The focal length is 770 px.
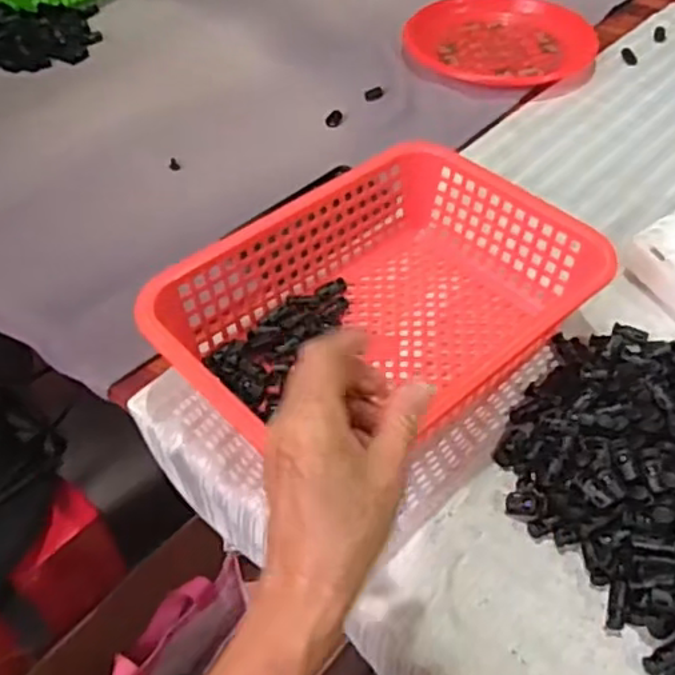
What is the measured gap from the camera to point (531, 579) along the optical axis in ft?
1.548

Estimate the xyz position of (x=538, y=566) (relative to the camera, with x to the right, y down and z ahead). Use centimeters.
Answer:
(12.4, 14.0, 47.7)

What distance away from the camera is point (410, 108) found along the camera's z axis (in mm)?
816

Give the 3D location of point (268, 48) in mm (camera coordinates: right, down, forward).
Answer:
(-81, -345, 915)

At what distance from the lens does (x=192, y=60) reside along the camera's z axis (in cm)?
89.1

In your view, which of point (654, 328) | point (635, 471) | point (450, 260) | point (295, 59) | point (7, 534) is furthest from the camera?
point (295, 59)

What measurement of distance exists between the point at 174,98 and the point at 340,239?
308mm

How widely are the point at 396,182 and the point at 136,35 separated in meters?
0.471

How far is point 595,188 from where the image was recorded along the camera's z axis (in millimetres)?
727

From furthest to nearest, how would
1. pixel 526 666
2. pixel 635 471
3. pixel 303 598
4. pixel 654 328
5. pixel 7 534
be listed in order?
pixel 7 534 → pixel 654 328 → pixel 635 471 → pixel 526 666 → pixel 303 598

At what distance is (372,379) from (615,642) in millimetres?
211

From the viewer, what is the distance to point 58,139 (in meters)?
0.741

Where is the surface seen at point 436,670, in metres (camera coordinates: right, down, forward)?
(0.056, 0.187, 0.442)

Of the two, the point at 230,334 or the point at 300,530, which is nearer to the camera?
the point at 300,530

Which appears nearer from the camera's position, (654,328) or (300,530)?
(300,530)

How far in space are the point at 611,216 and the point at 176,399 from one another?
0.423 m

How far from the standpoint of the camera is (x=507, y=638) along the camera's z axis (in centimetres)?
44.9

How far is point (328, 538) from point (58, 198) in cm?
50.3

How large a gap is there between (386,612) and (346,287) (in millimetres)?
265

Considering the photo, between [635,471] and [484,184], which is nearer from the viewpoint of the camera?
[635,471]

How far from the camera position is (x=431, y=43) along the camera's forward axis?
0.900 m

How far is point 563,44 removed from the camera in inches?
34.94

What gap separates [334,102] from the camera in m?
0.824
